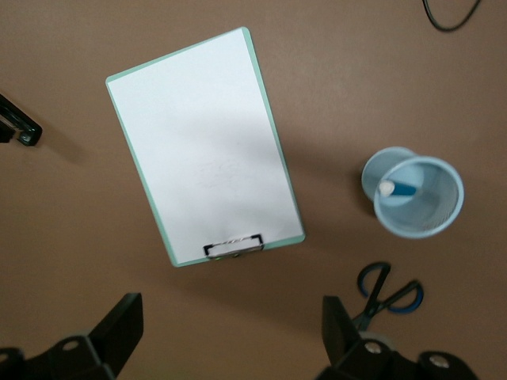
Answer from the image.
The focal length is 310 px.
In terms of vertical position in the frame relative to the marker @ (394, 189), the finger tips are further down.
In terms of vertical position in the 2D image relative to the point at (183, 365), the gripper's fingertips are further up.
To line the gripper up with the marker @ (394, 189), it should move 16.6 cm right and 4.1 cm up.
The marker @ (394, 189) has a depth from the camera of 33.7 cm.
